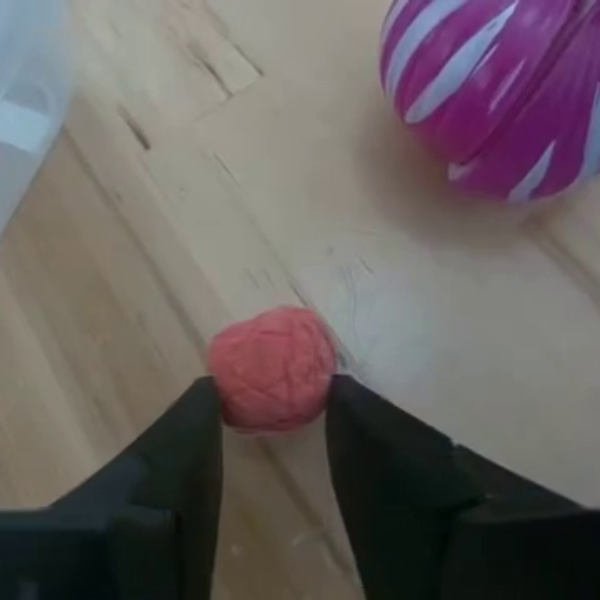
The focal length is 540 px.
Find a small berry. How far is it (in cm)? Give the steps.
Location: (269, 370)
Edge pixels: (219, 391), (336, 351)
Size in the image = √((336 − 219)² + (391 − 351)²) = 124 px
True size ≈ 2.4 cm
Distance = focal length × true size ÷ size in the image = 540 × 2.4 ÷ 124 = 10.5 cm
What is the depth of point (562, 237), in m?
0.124
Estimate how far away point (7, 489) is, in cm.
12.6
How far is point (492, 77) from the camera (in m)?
0.093
